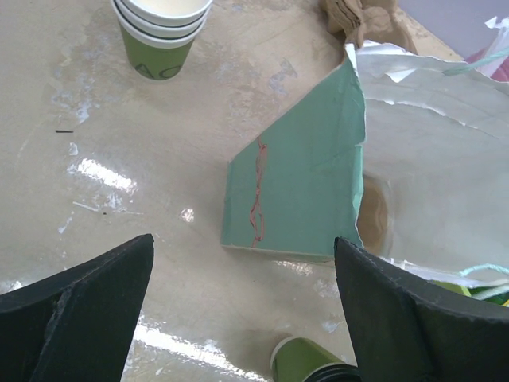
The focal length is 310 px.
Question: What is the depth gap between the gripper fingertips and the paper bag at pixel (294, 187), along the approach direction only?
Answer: 0.061 m or so.

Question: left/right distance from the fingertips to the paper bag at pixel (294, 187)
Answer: Looks like 0.032 m right.

